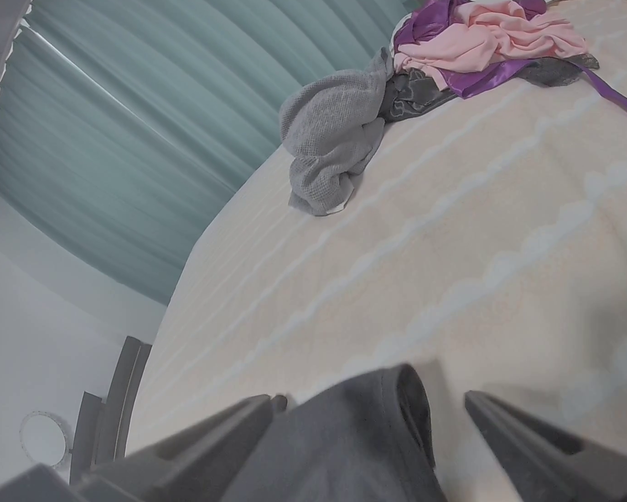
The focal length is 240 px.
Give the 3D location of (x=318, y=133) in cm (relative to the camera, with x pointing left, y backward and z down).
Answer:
(-0.3, -27.5, -14.1)

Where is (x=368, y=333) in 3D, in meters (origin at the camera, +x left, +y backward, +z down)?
(-0.036, -0.149, 0.055)

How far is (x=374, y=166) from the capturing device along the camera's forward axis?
28.1cm

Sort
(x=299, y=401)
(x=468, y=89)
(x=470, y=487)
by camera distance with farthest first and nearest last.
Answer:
(x=468, y=89) → (x=299, y=401) → (x=470, y=487)

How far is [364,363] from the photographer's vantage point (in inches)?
5.41

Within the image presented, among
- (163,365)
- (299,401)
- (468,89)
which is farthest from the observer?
(163,365)

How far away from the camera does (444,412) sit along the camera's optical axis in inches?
3.36

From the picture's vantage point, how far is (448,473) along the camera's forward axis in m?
0.066

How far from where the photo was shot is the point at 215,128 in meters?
1.363

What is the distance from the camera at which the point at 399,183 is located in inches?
8.63

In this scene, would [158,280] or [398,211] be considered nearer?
[398,211]

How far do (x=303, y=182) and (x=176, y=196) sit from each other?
67.32 inches

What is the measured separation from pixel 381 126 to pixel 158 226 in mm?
1964

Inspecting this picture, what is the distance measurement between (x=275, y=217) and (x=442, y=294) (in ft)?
1.199

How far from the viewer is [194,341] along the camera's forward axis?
441 millimetres

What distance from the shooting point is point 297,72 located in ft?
3.893

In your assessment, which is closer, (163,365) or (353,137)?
(353,137)

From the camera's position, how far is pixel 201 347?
1.281ft

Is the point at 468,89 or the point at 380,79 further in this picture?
the point at 380,79

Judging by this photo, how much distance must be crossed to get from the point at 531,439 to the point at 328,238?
236 mm

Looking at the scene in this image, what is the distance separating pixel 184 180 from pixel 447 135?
172.9cm

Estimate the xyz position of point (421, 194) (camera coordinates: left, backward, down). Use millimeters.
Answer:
(-90, -187, -50)

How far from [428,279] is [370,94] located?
0.284m
